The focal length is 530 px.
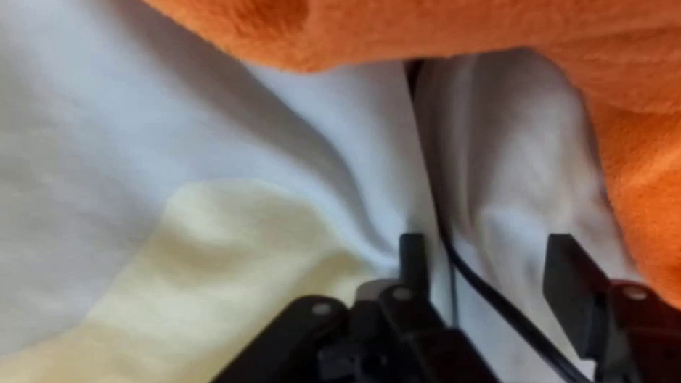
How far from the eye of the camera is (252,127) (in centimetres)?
17.4

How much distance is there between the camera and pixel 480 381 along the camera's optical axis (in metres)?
0.086

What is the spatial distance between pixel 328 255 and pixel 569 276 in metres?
0.076

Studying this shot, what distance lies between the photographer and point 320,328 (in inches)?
4.34

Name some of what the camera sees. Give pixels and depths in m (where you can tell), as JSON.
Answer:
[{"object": "black cable", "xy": [510, 313]}, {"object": "pale sheet", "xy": [62, 188], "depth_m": 0.168}]

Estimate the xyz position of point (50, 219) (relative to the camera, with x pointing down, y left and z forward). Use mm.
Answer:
(9, 86, 167)

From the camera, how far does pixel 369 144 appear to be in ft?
0.564

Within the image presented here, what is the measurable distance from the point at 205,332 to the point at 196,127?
65 mm

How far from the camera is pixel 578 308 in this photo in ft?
0.439

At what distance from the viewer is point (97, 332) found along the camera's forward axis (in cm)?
16.7

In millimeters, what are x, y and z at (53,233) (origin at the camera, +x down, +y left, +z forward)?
(13, 85, 167)

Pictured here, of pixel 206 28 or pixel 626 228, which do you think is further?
pixel 626 228

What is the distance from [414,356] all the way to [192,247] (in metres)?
0.099

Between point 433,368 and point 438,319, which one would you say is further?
point 438,319

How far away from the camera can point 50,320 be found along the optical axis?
0.165m

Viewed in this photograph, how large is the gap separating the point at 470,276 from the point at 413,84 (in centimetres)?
7.0

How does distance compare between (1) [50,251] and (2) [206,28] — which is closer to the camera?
(2) [206,28]

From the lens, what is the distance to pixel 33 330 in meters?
0.165
